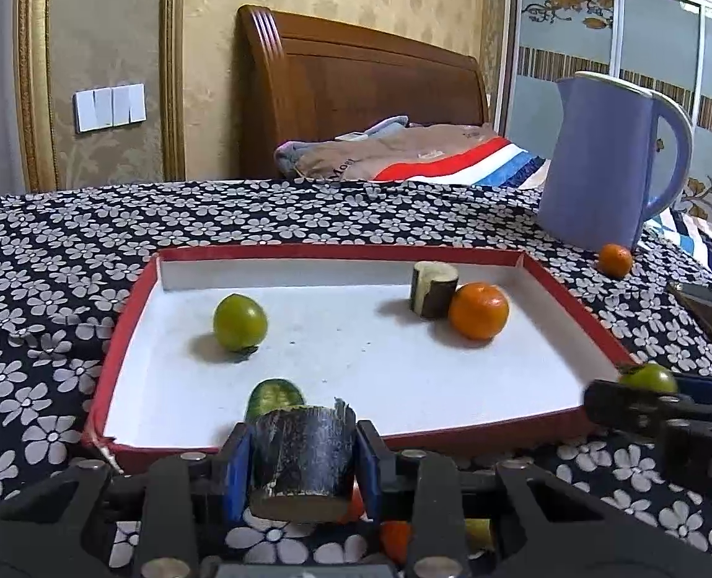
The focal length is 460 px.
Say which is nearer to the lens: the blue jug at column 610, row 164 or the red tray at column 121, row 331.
the red tray
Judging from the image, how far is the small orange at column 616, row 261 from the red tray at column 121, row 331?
about 507 mm
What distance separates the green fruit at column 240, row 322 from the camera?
about 274 mm
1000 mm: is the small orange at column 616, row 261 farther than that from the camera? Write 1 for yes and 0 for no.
0
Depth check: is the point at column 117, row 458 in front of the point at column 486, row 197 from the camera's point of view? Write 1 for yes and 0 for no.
1
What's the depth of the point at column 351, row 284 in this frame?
about 376 mm
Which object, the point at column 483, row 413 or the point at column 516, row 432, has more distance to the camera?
the point at column 483, row 413
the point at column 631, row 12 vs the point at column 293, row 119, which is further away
the point at column 631, row 12
